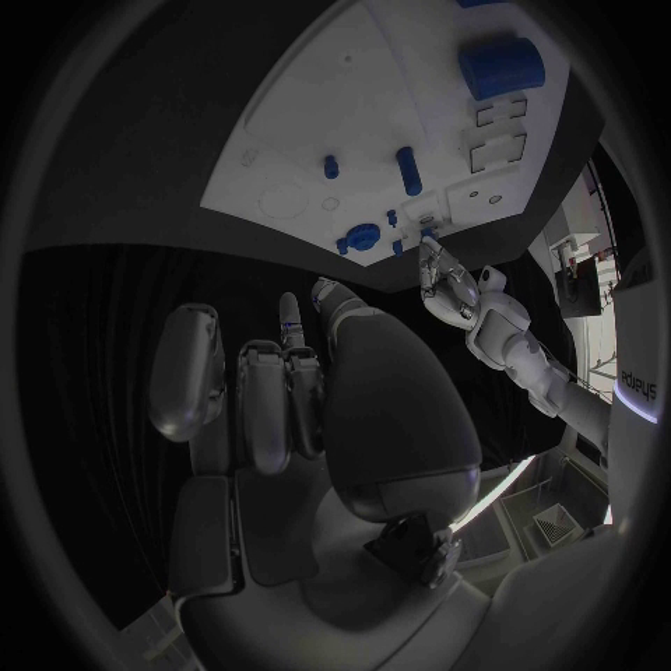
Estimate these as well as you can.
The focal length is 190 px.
### Tell me the distance from the viewpoint to point (234, 176). No need to be exact.
150 mm

### From the camera, how far is point (408, 238)? No need to be exact.
346 mm

### Estimate the distance from the camera to point (462, 211). No need to be exact.
245 mm

### Who's farther from the camera here, point (417, 157) or point (229, 222)?
point (229, 222)

### Say the depth of point (397, 183). No need to be exact.
198 mm

